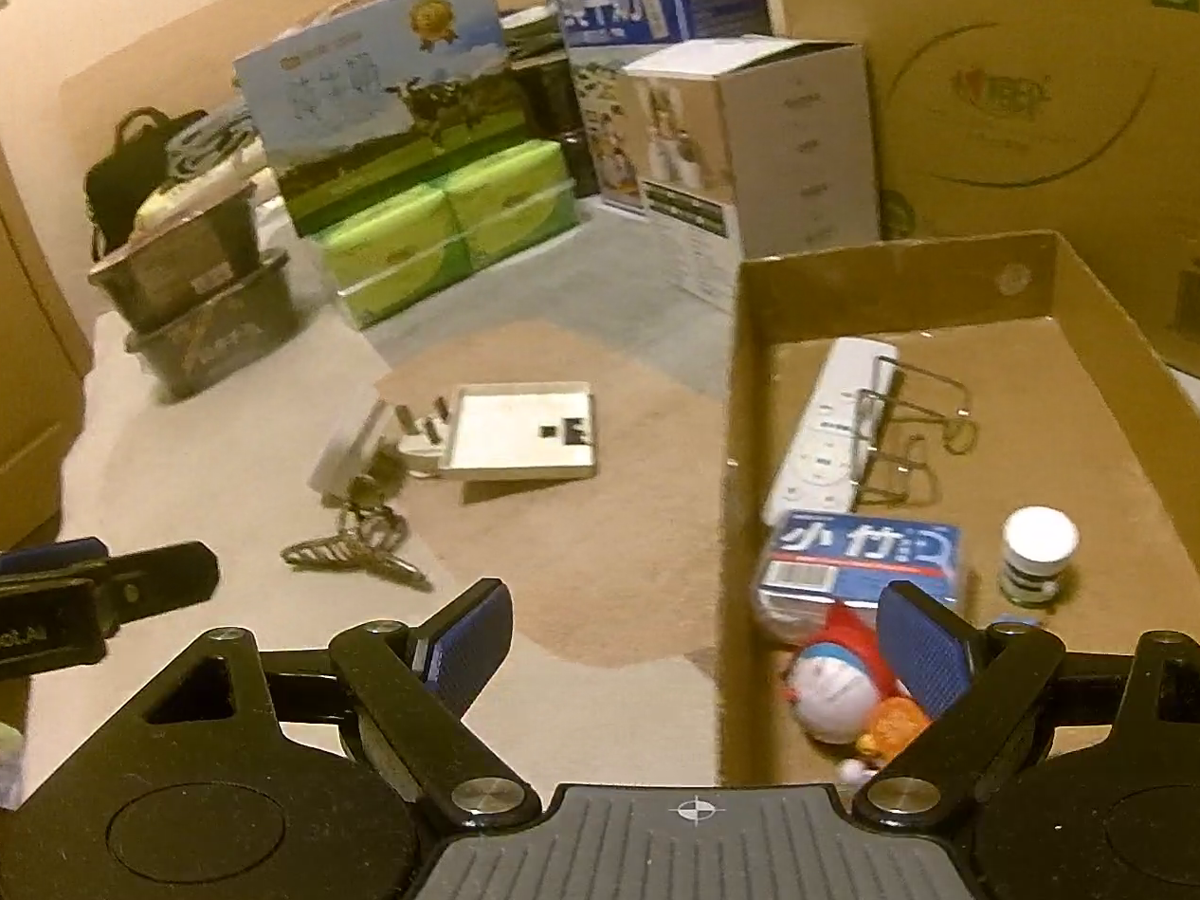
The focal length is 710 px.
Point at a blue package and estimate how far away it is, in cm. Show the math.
Pixel: (820, 559)
Opposite edges: (756, 577), (957, 574)
Span in pixels = √((957 − 756)² + (577 − 574)²) = 201 px
Physical span ≈ 7.9 cm
Depth = focal length × physical span / span in pixels = 710 × 7.9 / 201 = 27.9 cm
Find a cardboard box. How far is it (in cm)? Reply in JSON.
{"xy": [752, 156], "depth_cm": 43.1}
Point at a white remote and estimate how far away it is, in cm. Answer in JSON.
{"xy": [815, 468], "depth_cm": 34.8}
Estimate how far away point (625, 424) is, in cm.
43.2
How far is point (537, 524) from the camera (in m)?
0.373
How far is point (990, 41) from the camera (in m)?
0.363
